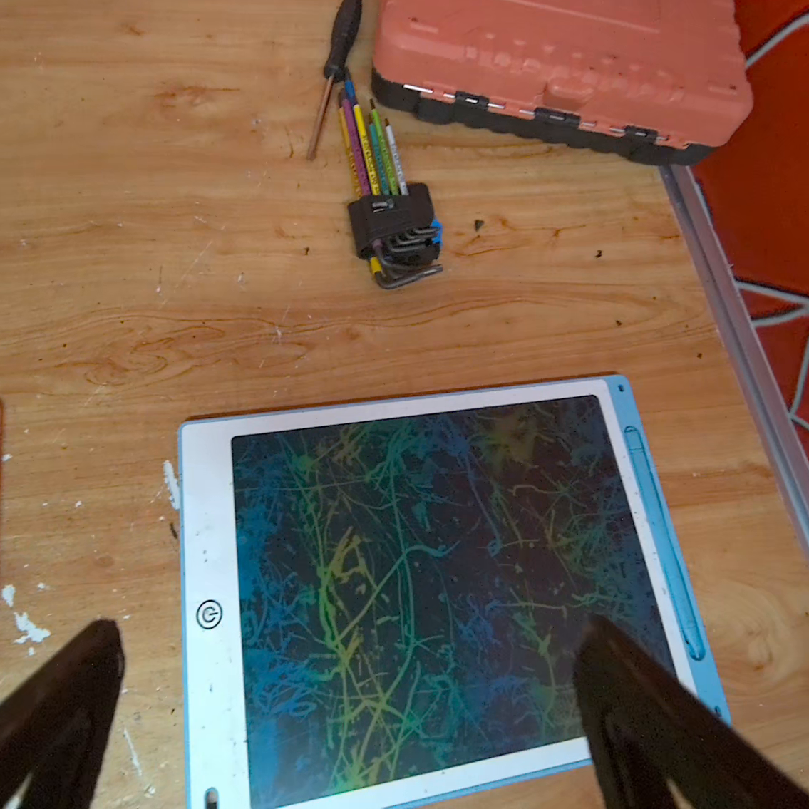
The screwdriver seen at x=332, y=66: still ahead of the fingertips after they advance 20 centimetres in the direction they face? yes
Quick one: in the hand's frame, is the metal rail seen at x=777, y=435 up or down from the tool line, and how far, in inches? down: 3.9
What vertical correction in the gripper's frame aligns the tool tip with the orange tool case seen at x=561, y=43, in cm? up: 13.0
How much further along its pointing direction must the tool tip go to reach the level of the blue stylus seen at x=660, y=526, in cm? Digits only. 15.8
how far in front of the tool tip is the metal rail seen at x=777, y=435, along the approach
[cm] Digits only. 22.3
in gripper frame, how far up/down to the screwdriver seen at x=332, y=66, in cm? up: 11.9
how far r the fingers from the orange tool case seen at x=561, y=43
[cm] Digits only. 37.2
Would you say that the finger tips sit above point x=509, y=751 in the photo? yes
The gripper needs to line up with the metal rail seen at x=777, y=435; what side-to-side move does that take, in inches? right: 11.7
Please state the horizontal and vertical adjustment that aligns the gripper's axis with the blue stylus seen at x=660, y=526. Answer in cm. right: 18.2, down: 11.6
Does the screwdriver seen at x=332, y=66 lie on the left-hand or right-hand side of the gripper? left
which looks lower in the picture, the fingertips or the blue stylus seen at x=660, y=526 the fingertips
